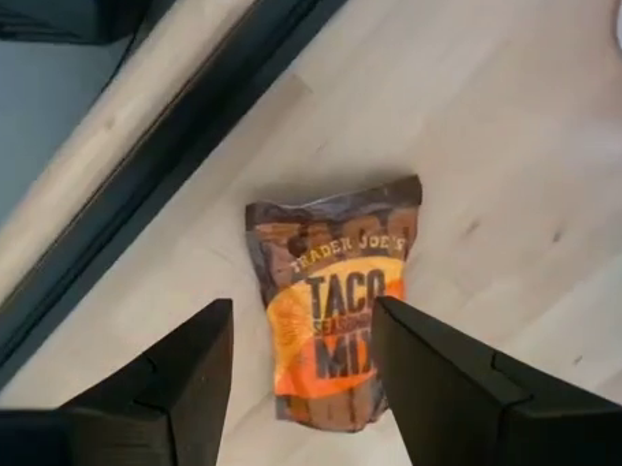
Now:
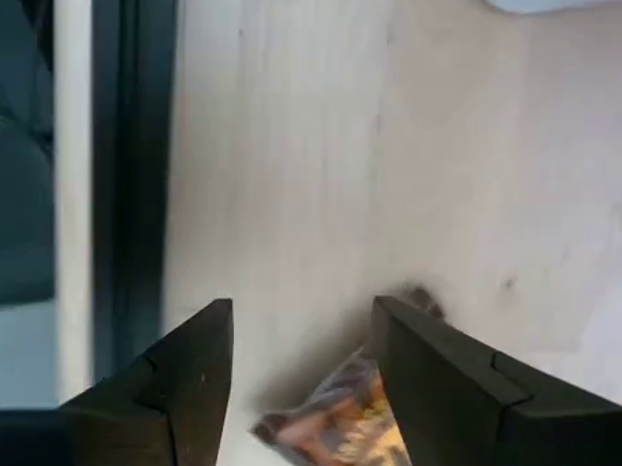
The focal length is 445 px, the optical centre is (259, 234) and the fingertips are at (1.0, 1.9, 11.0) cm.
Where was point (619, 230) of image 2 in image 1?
[548, 243]
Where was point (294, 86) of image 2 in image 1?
out of view
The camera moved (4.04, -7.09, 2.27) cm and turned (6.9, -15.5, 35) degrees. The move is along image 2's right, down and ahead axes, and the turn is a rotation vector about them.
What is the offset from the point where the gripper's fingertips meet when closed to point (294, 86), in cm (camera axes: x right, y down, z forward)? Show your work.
Same point in image 1: out of view, so can't triangulate
Depth ≈ 13.3 cm
Right of the camera = (x - centre x) · depth / focal length = (294 - 259) · 13.3 / 445 = 1.0 cm
Down from the camera = (y - centre y) · depth / focal length = (86 - 234) · 13.3 / 445 = -4.4 cm
Offset = (right, down, depth) - fingertips = (1.0, -4.4, 13.3) - (1.0, 1.9, 11.0) = (0.0, -6.3, 2.3) cm
Between the fingers? no
